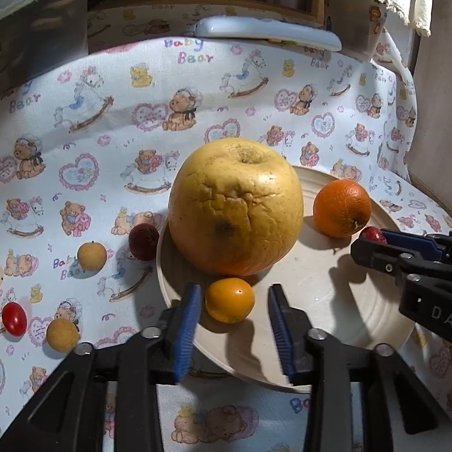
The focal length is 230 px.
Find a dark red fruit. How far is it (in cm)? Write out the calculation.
Pixel: (143, 241)
Edges: (140, 260), (145, 222)
Span in the image = √((145 − 140)² + (260 − 222)²) = 38 px
Physical span ≈ 2.8 cm
Distance from the camera = focal length × physical span ÷ span in the image = 230 × 2.8 ÷ 38 = 16.9 cm
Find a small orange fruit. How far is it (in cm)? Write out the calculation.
Pixel: (230, 299)
Edges: (229, 277), (229, 324)
Span in the image = 324 − 277 = 47 px
Physical span ≈ 2.7 cm
Distance from the camera = focal length × physical span ÷ span in the image = 230 × 2.7 ÷ 47 = 13.2 cm
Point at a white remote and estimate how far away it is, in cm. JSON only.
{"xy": [267, 33], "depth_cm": 13.8}
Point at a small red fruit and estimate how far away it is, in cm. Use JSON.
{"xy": [371, 233], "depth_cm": 14.4}
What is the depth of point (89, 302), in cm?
14.2
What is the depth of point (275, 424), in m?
0.095
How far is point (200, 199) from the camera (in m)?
0.115
